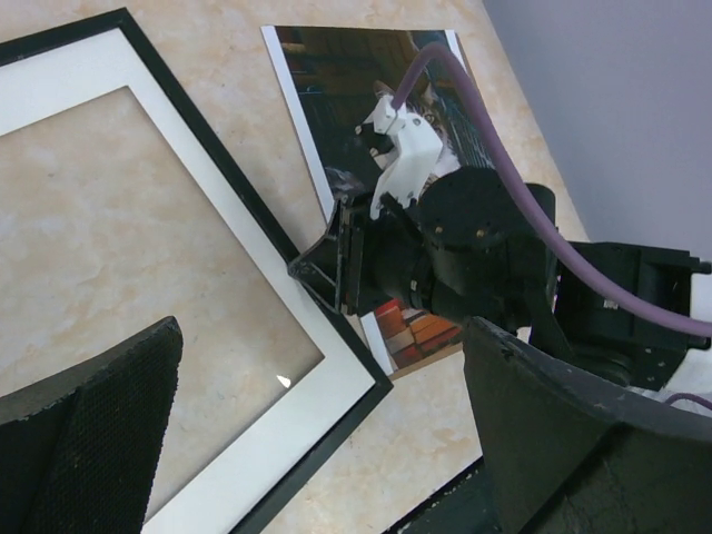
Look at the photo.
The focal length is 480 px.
As far as I can tell, the spot at (x=220, y=334) is 41 cm from the camera.
Between the spot at (x=513, y=373) and the spot at (x=298, y=343), the one closer to the camera is the spot at (x=513, y=373).
The spot at (x=536, y=126) has a depth from the camera of 73 cm.
